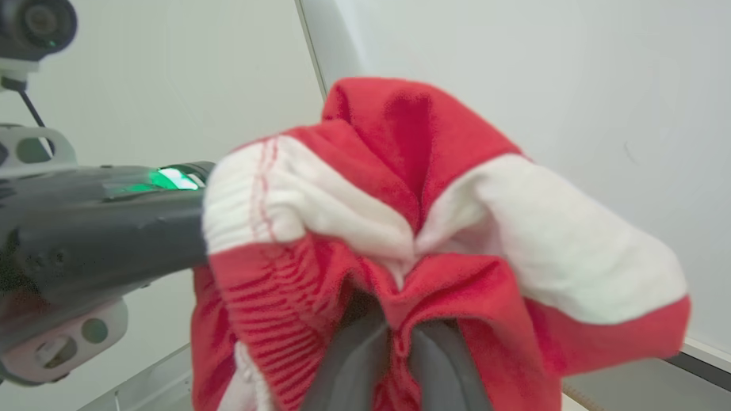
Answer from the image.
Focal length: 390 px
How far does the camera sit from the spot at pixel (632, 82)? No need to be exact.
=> 50 cm
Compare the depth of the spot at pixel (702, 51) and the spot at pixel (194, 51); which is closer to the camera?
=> The spot at pixel (702, 51)
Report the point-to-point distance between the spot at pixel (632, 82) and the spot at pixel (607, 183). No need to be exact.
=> 16 cm
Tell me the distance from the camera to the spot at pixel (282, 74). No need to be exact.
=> 74 cm
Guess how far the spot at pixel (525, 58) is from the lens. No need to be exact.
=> 63 cm
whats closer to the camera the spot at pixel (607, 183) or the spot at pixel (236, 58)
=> The spot at pixel (607, 183)
